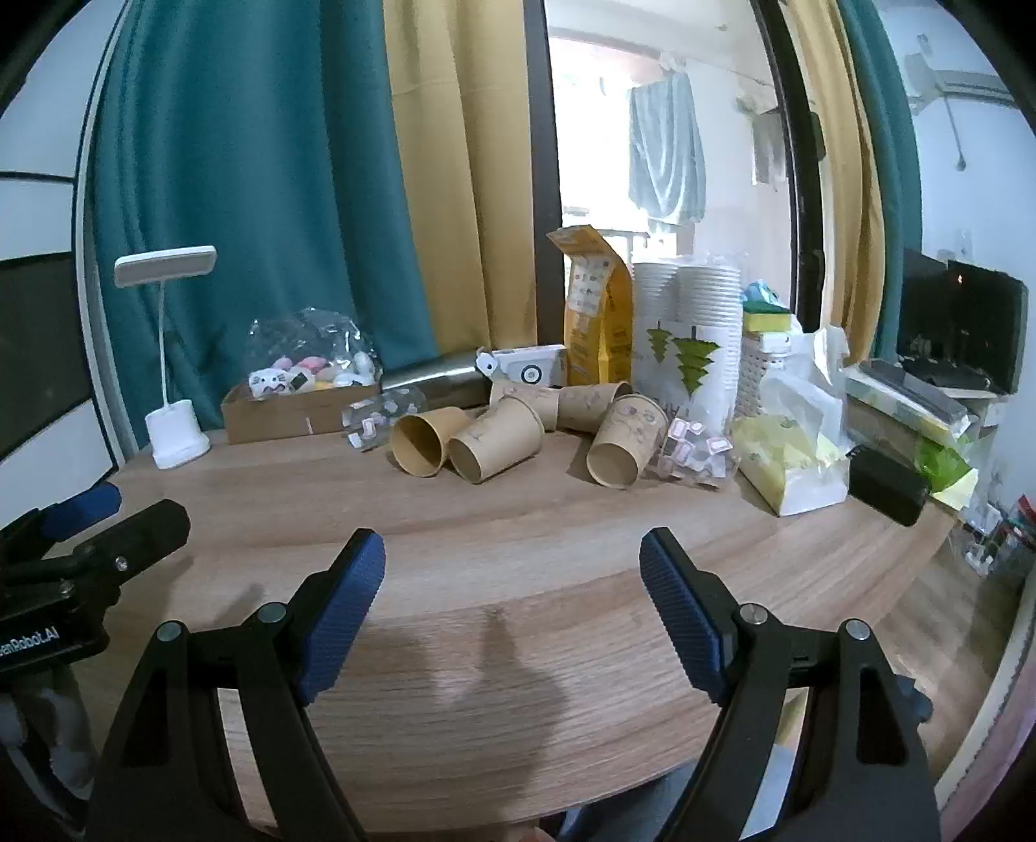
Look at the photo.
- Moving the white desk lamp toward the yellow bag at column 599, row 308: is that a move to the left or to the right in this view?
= right
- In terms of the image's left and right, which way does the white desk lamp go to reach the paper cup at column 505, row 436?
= right
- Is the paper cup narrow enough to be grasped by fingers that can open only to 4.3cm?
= Nope
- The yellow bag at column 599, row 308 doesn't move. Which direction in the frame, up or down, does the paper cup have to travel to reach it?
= up
